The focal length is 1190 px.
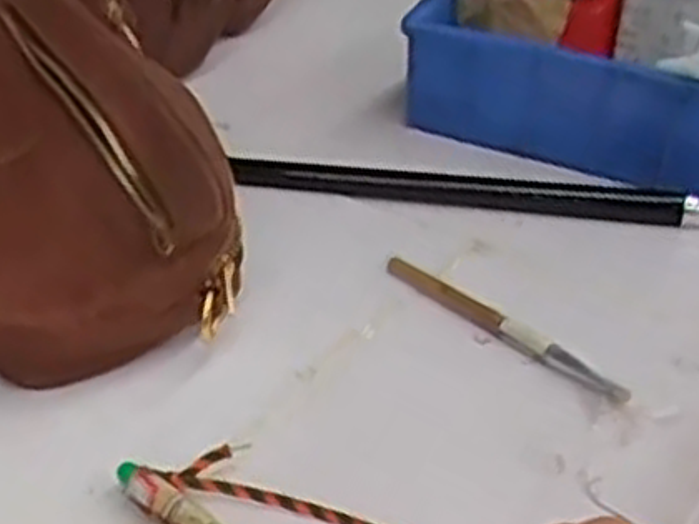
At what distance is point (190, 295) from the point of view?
1.544 feet

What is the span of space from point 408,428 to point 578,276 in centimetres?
12.7

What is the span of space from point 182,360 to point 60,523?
0.090 m

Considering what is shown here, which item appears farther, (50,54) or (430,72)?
(430,72)

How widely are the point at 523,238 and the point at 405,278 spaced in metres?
0.069

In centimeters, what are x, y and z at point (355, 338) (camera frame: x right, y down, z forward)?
(0.2, 3.3, 50.4)

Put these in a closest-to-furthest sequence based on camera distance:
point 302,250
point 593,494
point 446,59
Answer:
point 593,494 → point 302,250 → point 446,59

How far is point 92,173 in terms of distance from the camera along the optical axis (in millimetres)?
497

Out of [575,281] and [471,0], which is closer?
[575,281]

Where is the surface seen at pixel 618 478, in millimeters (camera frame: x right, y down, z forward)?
(98, 79, 435)

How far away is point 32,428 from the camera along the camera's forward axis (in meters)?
0.449

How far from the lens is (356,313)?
0.516 m

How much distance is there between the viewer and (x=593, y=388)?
47.0 cm

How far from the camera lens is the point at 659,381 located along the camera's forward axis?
47.6cm

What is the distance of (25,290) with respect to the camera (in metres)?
0.452

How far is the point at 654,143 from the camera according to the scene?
61.8 centimetres

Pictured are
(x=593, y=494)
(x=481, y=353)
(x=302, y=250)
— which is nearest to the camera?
(x=593, y=494)

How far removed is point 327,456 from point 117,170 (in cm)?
15.1

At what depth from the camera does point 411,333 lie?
51.0 cm

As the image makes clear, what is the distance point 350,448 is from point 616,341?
12.2 centimetres

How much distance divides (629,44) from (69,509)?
0.418 m

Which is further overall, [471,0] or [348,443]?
[471,0]

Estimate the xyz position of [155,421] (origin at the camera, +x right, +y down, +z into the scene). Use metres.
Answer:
(-0.074, 0.061, 0.449)
